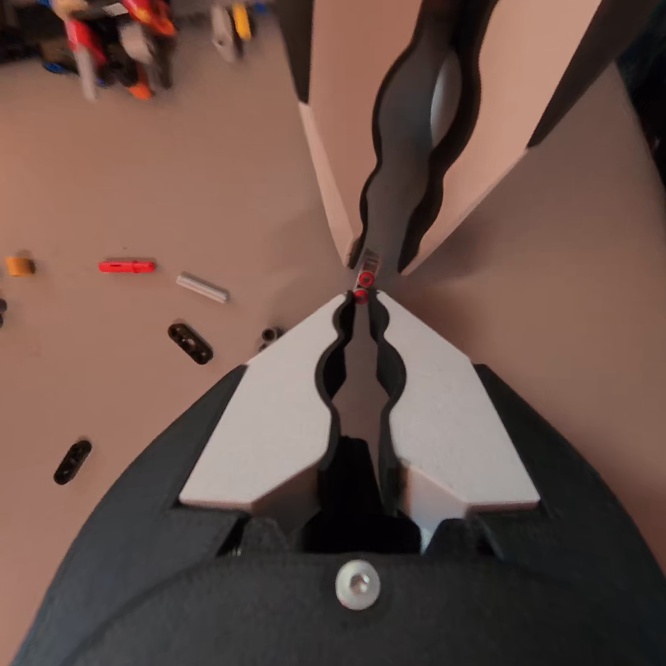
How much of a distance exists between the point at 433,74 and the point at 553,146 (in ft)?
0.199

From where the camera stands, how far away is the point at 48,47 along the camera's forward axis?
6.16 inches

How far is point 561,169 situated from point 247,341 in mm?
161

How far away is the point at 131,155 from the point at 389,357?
0.153 meters

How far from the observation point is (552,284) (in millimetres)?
157

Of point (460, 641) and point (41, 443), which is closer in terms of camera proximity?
point (460, 641)

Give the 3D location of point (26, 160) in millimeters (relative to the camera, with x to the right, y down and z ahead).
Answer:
(-136, -78, 175)

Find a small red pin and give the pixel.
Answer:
(362, 297)

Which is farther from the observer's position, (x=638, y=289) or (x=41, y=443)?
(x=41, y=443)

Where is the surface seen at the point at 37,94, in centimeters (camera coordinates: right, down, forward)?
(-12.8, -10.5, 17.1)

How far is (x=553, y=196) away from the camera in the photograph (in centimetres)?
15.3

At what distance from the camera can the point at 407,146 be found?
0.516 feet

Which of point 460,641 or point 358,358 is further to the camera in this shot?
point 358,358

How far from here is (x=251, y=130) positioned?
0.164m

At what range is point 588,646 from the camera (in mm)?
41

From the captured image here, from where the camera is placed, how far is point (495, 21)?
0.084 metres

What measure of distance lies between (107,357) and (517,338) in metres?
0.193

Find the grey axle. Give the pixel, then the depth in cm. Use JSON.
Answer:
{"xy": [202, 287], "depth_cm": 16.9}

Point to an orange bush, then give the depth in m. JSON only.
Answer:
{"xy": [20, 266], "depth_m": 0.174}

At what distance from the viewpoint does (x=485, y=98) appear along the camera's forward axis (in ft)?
0.314
